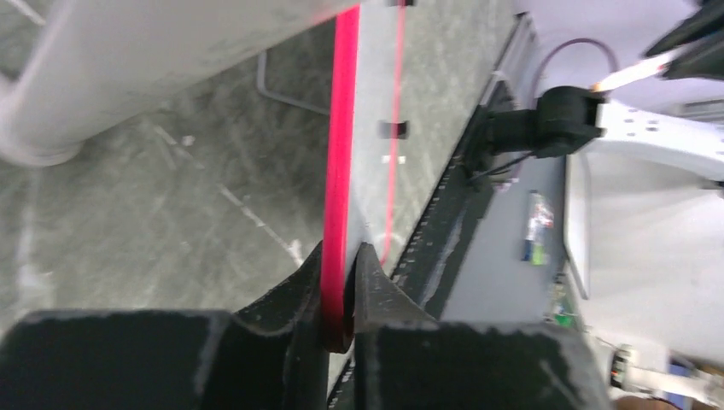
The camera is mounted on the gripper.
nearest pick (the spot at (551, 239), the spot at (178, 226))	The spot at (178, 226).
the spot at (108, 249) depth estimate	22.8 centimeters.
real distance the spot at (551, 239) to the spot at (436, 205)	46.5 centimeters.
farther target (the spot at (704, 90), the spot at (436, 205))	The spot at (704, 90).
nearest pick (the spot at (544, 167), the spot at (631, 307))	The spot at (544, 167).
